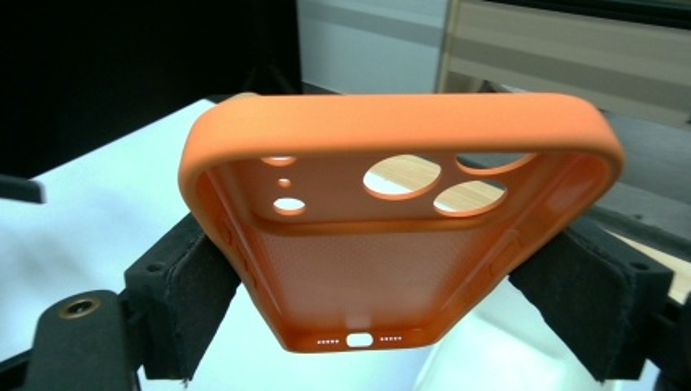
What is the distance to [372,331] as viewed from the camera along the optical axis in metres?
0.172

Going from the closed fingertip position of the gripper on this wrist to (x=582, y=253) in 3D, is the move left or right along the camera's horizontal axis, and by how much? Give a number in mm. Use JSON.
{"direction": "right", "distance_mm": 40}

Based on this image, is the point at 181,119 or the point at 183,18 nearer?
the point at 181,119

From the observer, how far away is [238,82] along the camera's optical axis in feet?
4.939

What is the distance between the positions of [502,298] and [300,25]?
166.9cm

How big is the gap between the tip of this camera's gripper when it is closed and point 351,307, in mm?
45

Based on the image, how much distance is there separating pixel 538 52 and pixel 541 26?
83 millimetres

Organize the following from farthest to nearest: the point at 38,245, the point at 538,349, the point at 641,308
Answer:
the point at 38,245 > the point at 538,349 > the point at 641,308

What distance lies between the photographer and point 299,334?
0.171 meters

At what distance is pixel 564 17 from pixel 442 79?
0.458 metres

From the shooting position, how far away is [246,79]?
1.537m

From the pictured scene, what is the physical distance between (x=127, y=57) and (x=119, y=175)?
784mm

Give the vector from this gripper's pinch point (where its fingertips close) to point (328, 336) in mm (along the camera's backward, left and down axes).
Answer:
(-61, 17, 61)

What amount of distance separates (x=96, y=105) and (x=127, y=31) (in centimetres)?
23.9

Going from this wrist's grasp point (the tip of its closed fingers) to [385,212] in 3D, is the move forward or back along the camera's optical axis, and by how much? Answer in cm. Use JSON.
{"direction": "back", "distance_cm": 3.5}

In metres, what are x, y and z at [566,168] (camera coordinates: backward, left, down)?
(-0.063, -0.040, -0.005)

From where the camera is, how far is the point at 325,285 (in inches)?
4.35

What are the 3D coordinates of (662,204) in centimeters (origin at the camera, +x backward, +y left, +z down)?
(-128.7, -116.8, 3.0)

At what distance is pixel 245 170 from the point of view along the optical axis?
0.063 meters

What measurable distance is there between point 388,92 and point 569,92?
71.8cm

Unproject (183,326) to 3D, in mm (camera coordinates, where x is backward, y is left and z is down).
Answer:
(-68, 31, 25)

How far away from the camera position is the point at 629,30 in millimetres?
1020

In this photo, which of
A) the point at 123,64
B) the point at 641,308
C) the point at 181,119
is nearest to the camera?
the point at 641,308

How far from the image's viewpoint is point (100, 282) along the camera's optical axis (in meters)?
0.366

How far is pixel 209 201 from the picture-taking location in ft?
0.201

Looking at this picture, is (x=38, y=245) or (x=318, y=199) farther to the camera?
(x=38, y=245)

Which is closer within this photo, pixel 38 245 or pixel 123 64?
pixel 38 245
